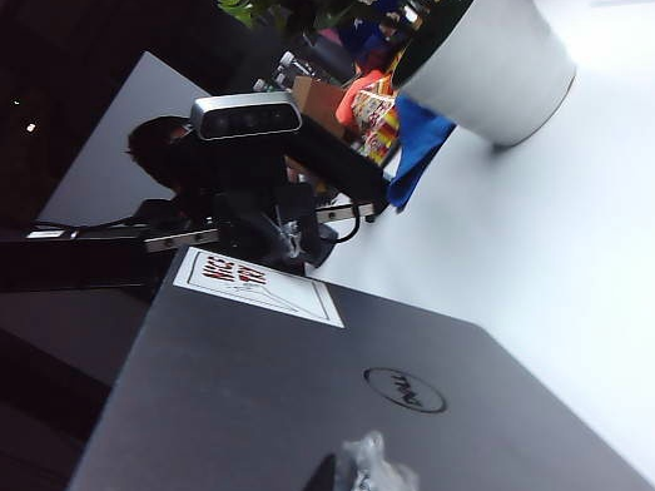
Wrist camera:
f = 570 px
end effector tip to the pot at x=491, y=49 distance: 42 centimetres
